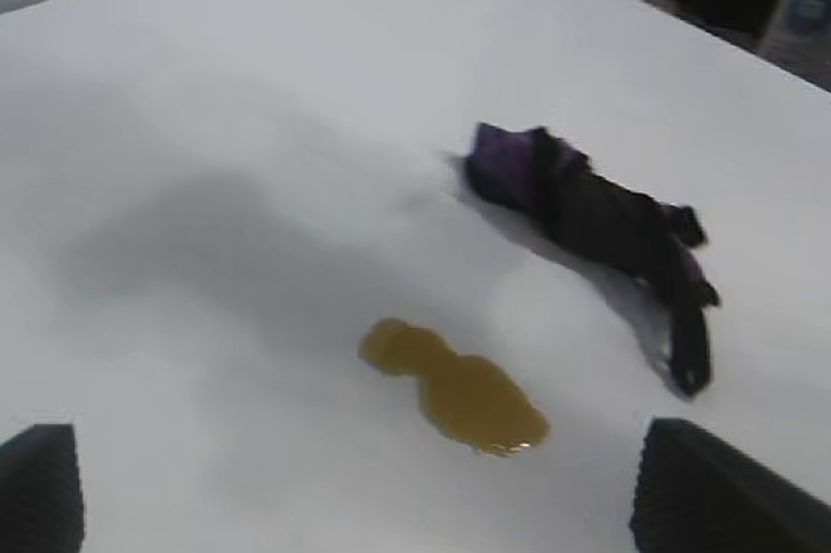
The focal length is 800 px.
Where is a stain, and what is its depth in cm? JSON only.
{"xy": [469, 398], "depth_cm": 27.6}
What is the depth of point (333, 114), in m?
0.396
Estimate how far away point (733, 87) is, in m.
0.583
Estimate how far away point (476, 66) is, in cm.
48.5
